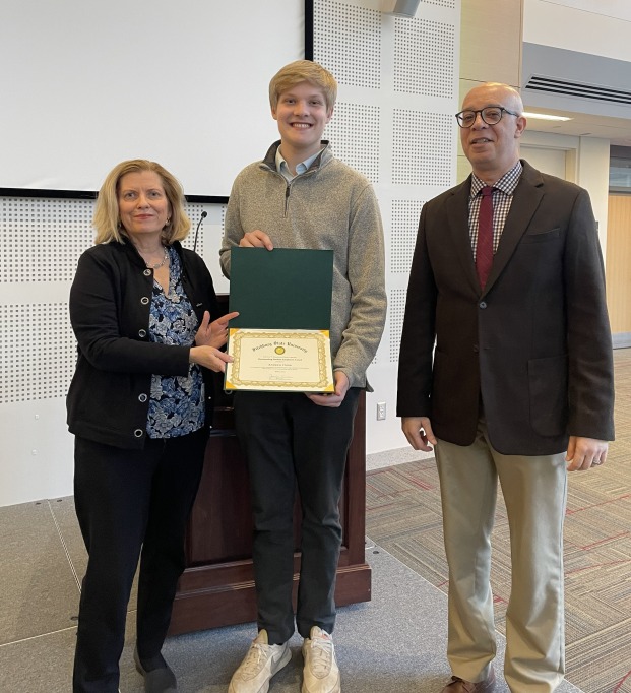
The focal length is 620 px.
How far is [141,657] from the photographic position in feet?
6.35

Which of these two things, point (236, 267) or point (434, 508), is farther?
point (434, 508)

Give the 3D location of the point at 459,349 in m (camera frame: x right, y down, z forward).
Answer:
(0.40, 0.01, 1.73)

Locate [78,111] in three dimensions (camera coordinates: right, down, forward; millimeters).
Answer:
(-1284, -1276, 3348)

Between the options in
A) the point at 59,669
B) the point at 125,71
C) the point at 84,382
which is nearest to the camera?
the point at 84,382

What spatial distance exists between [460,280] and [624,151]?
8259 millimetres

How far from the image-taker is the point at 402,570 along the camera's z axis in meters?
2.81

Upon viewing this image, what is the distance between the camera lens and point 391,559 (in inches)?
115

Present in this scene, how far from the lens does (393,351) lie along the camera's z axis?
14.6ft

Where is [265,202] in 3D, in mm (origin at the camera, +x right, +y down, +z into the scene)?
(-153, -442, 1899)

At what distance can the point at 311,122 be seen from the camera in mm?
1813

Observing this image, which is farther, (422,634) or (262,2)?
(262,2)

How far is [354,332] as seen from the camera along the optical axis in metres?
1.87

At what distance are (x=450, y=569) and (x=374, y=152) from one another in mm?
3082

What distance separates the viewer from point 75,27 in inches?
130

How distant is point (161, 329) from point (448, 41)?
3.68 meters

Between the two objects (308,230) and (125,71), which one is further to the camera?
(125,71)

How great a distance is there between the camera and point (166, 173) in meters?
1.76

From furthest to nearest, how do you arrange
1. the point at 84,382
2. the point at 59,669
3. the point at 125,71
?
the point at 125,71
the point at 59,669
the point at 84,382

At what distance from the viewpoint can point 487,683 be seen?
193 centimetres

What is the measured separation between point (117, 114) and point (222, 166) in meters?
0.64

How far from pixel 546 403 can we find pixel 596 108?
5895 millimetres

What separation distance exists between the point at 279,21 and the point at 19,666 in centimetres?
358
